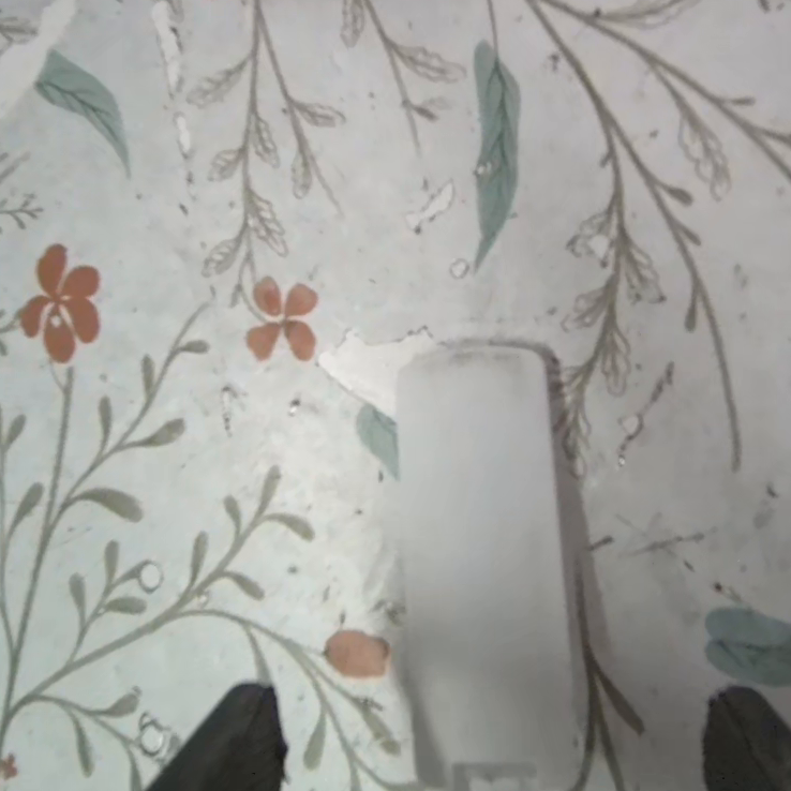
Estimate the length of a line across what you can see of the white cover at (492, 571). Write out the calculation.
Physical size ≈ 2.7 cm
Edges: (404, 581), (566, 563)
Apparent size = sqrt((566 - 404)^2 + (581 - 563)^2) = 163 px
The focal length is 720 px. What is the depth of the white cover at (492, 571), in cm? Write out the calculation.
Distance from the camera = focal length * physical size / apparent size = 720 * 2.7 / 163 = 11.9 cm
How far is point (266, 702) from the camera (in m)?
0.09
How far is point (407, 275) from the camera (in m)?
0.12
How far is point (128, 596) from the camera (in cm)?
13.0
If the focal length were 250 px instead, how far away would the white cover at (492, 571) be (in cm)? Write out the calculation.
Distance from the camera = focal length * physical size / apparent size = 250 * 2.7 / 163 = 4.1 cm
